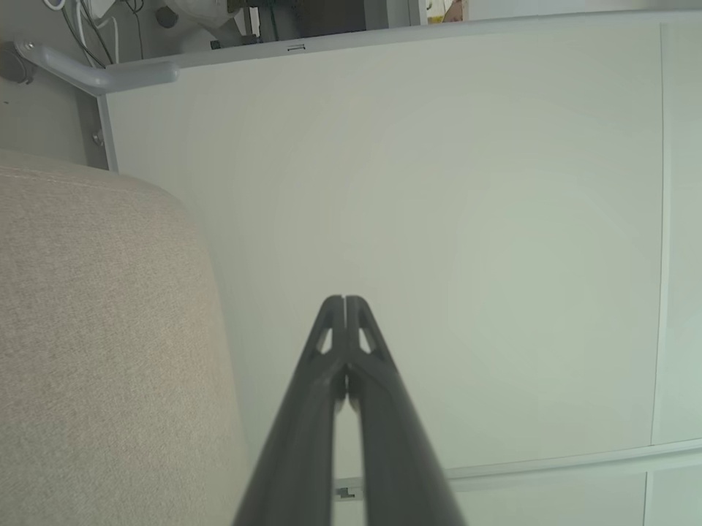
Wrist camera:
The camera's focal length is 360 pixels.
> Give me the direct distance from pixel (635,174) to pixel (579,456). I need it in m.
around 0.651m
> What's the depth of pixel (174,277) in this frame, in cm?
around 38.6cm
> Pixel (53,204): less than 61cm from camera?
yes
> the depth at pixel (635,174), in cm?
around 74.2cm
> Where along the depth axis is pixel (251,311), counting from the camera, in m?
around 0.799m
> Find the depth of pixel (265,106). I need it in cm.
around 74.1cm
